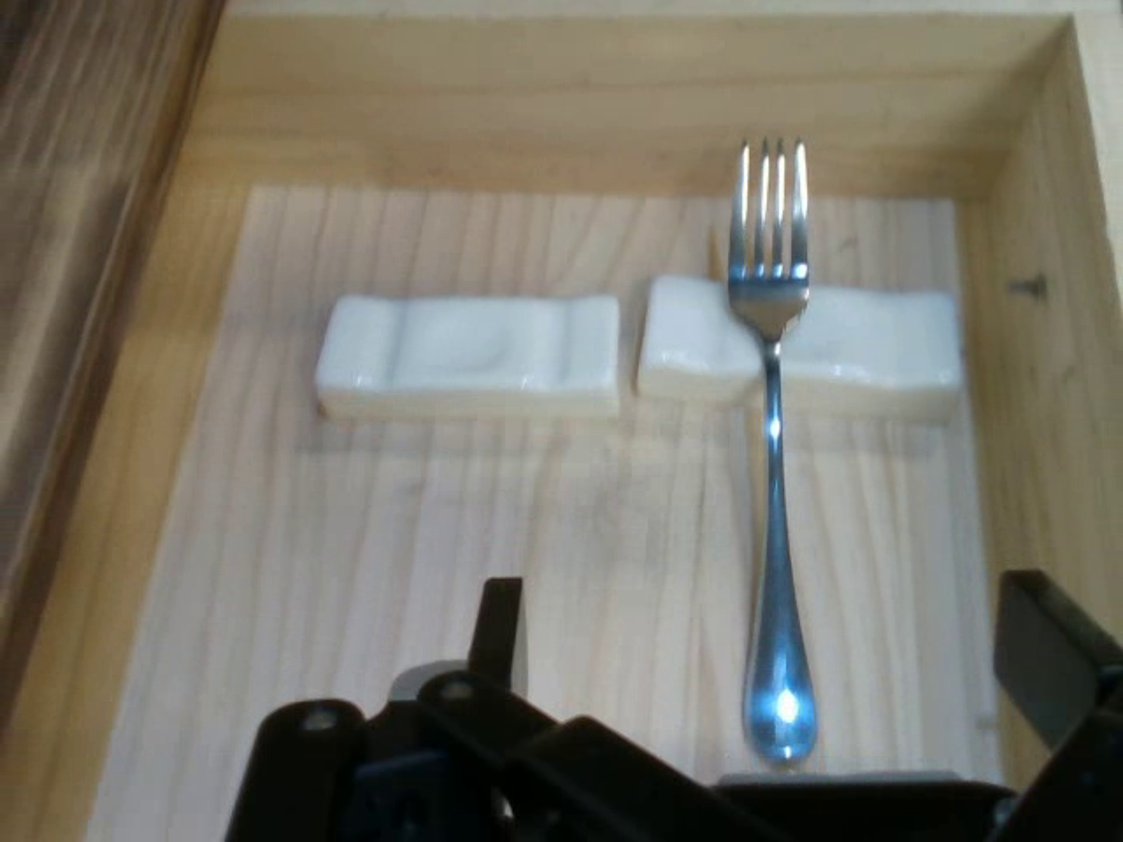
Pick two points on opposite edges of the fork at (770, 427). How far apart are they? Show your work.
True size ≈ 20.7 cm
Opposite edges: (765, 141), (777, 762)
Size in pixels = √((777 - 765)² + (762 - 141)²) = 621 px
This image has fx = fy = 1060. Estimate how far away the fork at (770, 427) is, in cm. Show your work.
Distance from the camera = focal length · true size / size in pixels = 1060 · 20.7 / 621 = 35.3 cm
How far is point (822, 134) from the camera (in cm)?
37.7
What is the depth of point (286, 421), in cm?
38.6
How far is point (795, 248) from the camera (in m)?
0.364
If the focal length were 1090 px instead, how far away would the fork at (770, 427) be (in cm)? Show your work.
Distance from the camera = focal length · true size / size in pixels = 1090 · 20.7 / 621 = 36.3 cm
